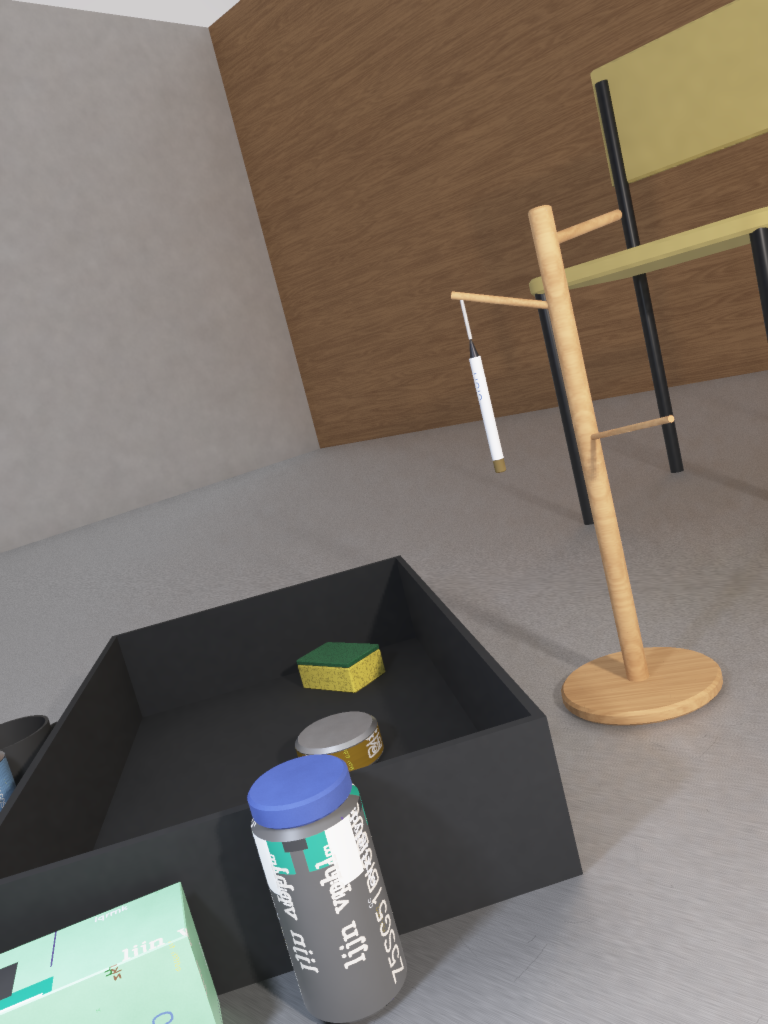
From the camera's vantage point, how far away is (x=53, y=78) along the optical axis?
4118 millimetres

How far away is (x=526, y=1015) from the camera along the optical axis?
0.472 meters

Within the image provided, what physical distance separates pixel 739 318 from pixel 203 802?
3.118 m

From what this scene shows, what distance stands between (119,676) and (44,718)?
0.662ft

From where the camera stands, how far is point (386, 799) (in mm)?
552

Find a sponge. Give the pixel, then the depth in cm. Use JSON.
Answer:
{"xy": [341, 666], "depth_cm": 101.1}

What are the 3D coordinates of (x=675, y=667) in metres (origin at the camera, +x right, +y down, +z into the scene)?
(0.291, 0.155, 0.833)

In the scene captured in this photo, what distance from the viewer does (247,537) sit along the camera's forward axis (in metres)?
2.434

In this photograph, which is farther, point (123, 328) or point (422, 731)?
point (123, 328)

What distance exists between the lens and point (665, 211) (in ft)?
11.052

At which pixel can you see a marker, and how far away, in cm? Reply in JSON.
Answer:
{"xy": [486, 410], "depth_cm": 80.5}

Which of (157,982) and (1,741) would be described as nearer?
(157,982)

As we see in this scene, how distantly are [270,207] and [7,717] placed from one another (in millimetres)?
4160

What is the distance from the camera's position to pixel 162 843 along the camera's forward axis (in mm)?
533

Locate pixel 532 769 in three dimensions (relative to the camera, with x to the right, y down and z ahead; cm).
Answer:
(10.0, 17.4, 56.4)

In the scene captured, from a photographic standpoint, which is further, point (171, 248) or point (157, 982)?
point (171, 248)

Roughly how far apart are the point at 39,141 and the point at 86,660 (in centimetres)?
346.9

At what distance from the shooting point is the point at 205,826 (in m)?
0.536

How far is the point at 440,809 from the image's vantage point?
21.97 inches
